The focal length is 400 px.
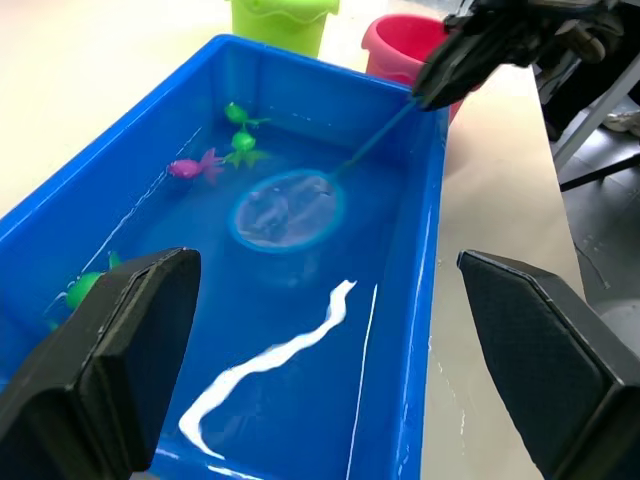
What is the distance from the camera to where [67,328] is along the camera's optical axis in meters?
0.059

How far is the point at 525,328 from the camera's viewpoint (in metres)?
0.072

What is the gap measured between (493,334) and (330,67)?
0.256m

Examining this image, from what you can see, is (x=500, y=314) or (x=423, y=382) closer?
(x=500, y=314)

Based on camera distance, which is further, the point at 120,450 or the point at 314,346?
the point at 314,346

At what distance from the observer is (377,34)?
336 millimetres

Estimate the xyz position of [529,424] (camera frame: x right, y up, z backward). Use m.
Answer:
(0.038, -0.033, -0.070)

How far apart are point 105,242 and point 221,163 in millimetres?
108

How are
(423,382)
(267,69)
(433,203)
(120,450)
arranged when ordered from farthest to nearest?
1. (267,69)
2. (433,203)
3. (423,382)
4. (120,450)

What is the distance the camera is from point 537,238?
0.339 m

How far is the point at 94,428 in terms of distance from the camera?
55mm

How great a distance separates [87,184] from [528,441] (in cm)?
20.6

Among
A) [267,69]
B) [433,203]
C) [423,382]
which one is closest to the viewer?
[423,382]

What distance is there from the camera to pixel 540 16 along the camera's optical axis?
0.216 m

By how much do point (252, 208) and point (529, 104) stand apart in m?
0.423

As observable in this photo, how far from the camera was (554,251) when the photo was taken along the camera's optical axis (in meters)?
0.332

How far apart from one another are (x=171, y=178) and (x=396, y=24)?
0.250 m

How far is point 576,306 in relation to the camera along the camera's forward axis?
0.066 metres

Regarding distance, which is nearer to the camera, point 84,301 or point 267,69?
point 84,301

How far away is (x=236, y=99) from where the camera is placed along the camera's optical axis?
0.322 metres

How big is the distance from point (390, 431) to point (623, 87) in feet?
3.644

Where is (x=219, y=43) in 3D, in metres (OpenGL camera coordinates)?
(-0.075, 0.146, -0.293)

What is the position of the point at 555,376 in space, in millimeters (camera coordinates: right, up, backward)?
(39, -22, -64)
